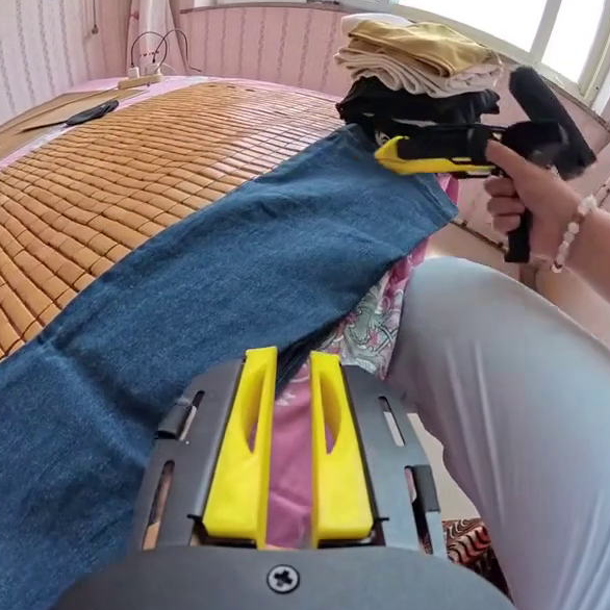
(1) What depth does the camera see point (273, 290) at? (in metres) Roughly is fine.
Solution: 0.26 m
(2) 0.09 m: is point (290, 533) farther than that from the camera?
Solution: Yes
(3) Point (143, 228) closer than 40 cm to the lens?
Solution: Yes
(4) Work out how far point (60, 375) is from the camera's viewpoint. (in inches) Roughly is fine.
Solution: 7 in
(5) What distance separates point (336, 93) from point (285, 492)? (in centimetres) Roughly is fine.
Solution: 171 cm
